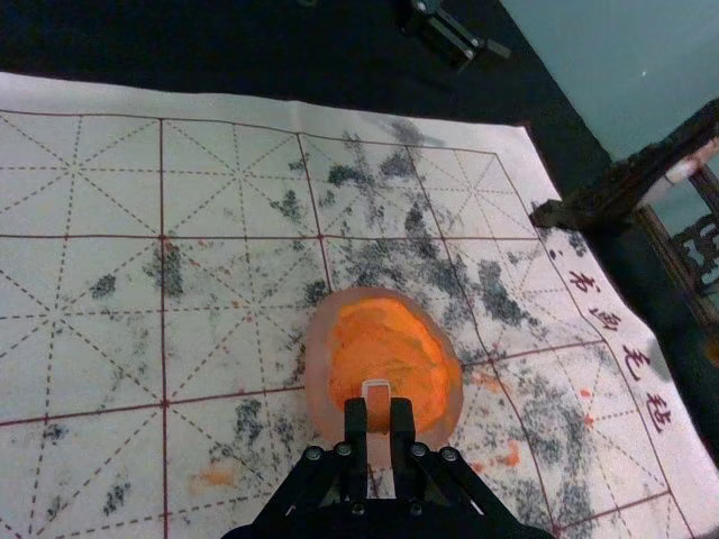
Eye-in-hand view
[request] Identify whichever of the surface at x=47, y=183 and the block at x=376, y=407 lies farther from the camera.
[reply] surface at x=47, y=183
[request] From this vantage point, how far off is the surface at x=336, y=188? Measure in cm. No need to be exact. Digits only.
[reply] 33
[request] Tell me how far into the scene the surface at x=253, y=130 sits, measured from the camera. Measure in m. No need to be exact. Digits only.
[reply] 0.33
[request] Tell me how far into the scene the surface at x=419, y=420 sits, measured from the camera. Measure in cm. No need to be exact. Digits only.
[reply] 23
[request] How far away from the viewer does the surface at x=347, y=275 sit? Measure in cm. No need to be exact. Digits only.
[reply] 29
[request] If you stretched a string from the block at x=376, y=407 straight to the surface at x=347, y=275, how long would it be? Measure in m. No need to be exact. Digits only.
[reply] 0.14
